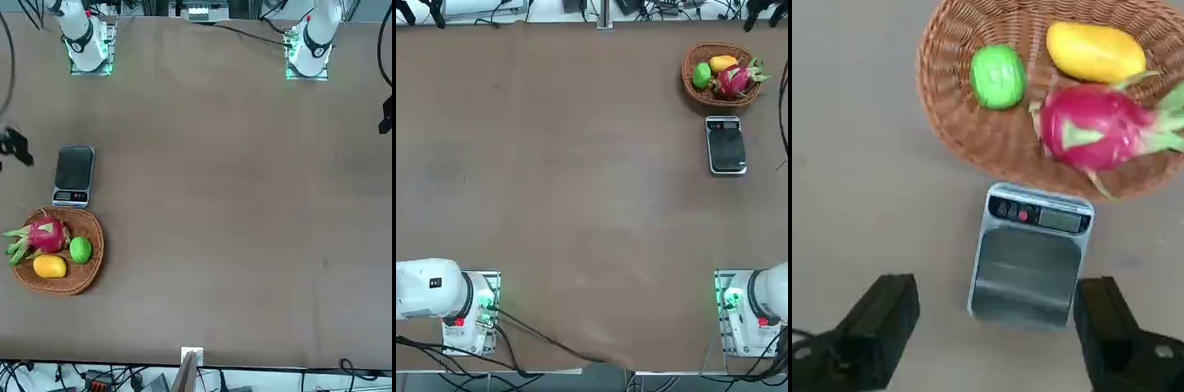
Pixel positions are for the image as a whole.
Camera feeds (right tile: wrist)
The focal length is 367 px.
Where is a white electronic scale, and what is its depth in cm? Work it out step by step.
Position in the image: (1030, 258)
Opposite edges: (976, 247), (1082, 268)
Size in pixels = √((1082 - 976)² + (268 - 247)²) = 108 px
Physical size ≈ 14.9 cm
Depth = focal length × physical size / size in pixels = 367 × 14.9 / 108 = 50.6 cm
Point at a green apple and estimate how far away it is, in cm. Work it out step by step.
Position in the image: (998, 76)
Opposite edges: (998, 44), (998, 110)
Size in pixels = 110 - 44 = 66 px
Physical size ≈ 7.3 cm
Depth = focal length × physical size / size in pixels = 367 × 7.3 / 66 = 40.6 cm
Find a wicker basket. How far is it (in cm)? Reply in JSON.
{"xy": [954, 62], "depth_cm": 46.6}
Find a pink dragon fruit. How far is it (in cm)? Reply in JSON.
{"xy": [1095, 128], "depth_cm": 37.0}
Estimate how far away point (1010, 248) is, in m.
0.51
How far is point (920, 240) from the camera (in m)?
0.53
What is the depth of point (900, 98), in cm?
49.6
